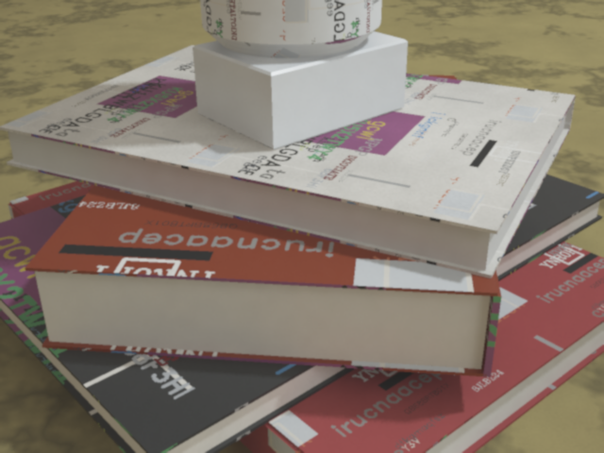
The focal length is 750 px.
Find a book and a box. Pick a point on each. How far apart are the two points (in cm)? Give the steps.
Book: at (324, 184), depth ≈ 21.9 cm
Box: at (299, 89), depth ≈ 23.9 cm
Difference in the image plane ≈ 3.2 cm
Depth difference = 23.9 - 21.9 = 2.0 cm
Straight-line distance = sqrt(difference in the image plane^2 + depth difference^2) = sqrt(3.2^2 + 2.0^2) = 3.8 cm
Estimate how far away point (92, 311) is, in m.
0.215
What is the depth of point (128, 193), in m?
0.248
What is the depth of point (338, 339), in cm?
20.9
